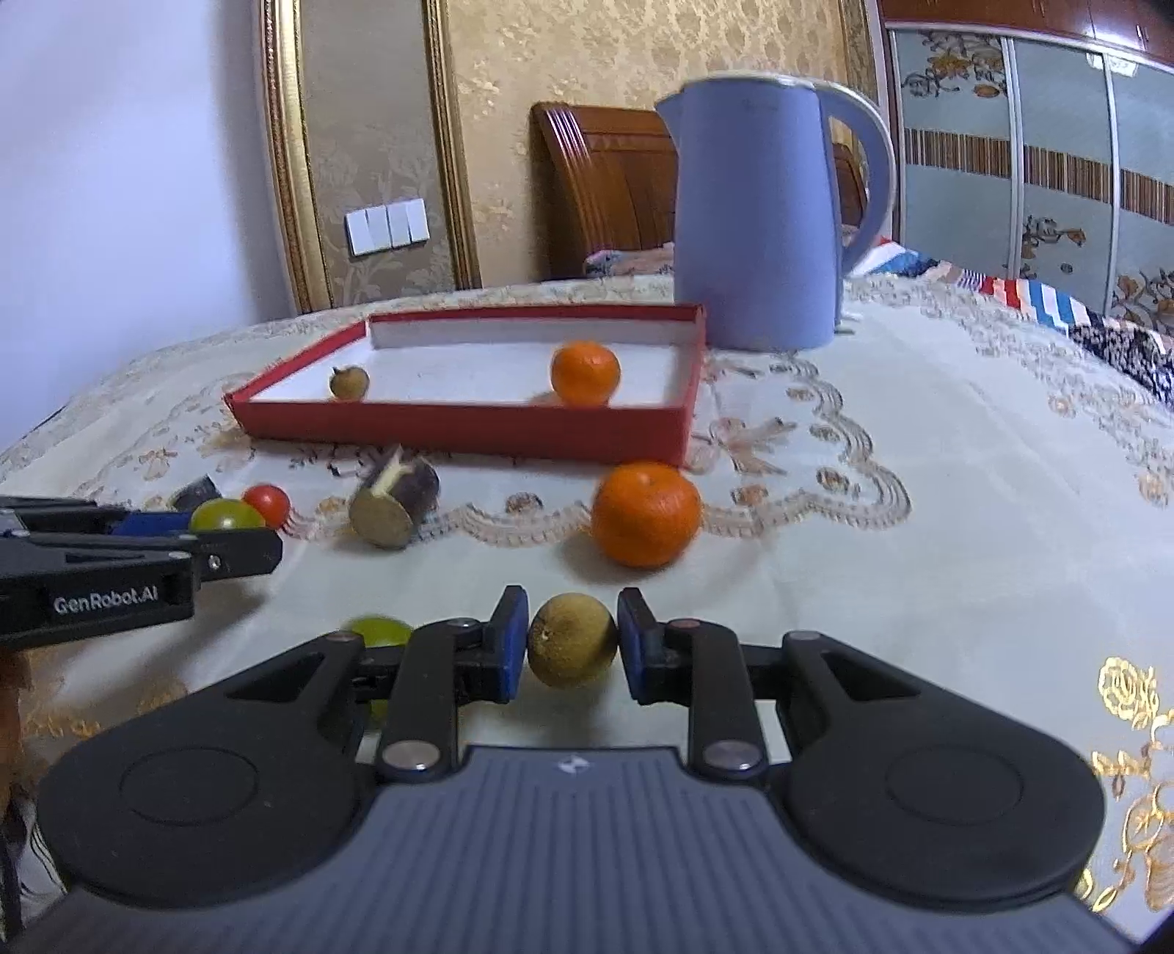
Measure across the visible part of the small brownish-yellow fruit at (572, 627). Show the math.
Physical size ≈ 2.3 cm
Endpoints: (572, 592), (572, 687)
Size in pixels = 687 − 592 = 95 px
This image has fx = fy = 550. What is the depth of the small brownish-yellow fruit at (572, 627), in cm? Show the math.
Distance from the camera = focal length × physical size / size in pixels = 550 × 2.3 / 95 = 13.3 cm
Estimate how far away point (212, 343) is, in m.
0.70
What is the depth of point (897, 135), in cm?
259.9
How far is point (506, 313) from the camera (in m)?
0.47
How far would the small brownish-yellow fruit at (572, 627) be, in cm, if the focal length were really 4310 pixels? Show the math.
Distance from the camera = focal length × physical size / size in pixels = 4310 × 2.3 / 95 = 104.3 cm
